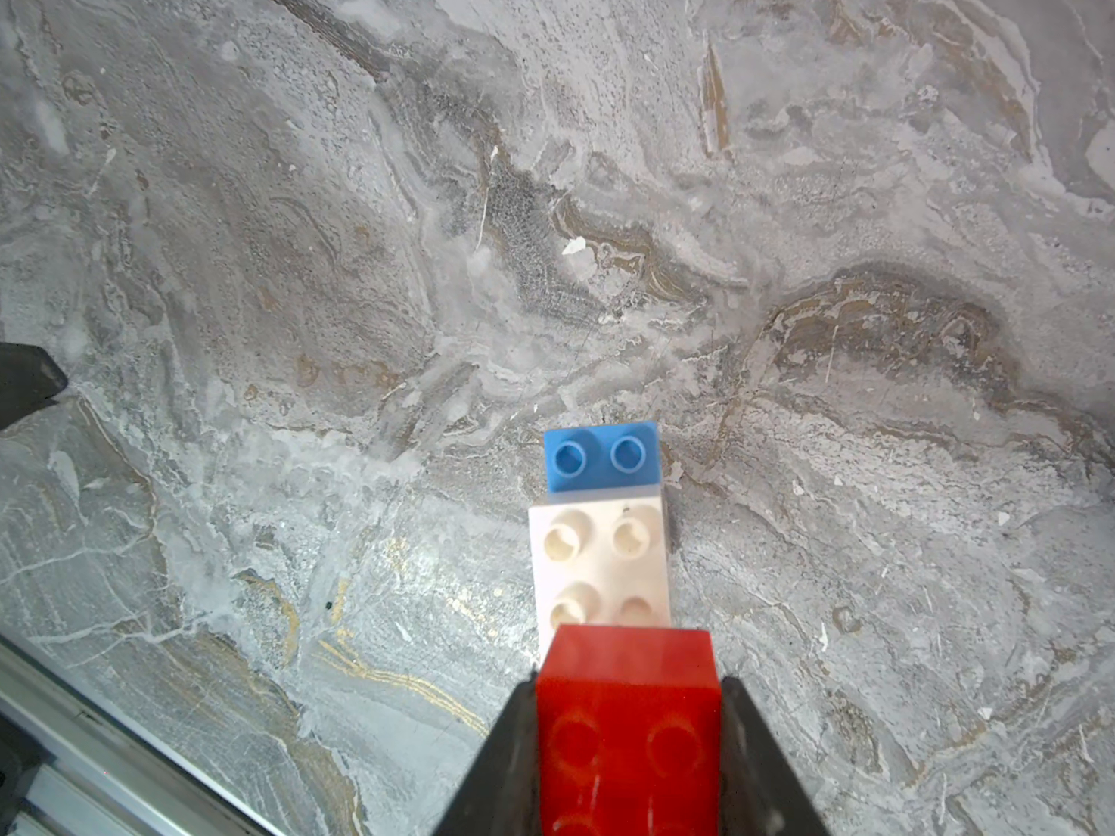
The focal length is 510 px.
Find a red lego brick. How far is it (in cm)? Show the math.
Position in the image: (627, 687)
Endpoints: (540, 749), (719, 752)
Apparent size = √((719 − 540)² + (752 − 749)²) = 179 px
Physical size ≈ 2.8 cm
Depth = focal length × physical size / apparent size = 510 × 2.8 / 179 = 8.0 cm
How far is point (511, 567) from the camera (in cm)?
26.3
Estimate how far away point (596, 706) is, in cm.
8.1
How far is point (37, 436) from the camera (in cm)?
28.5
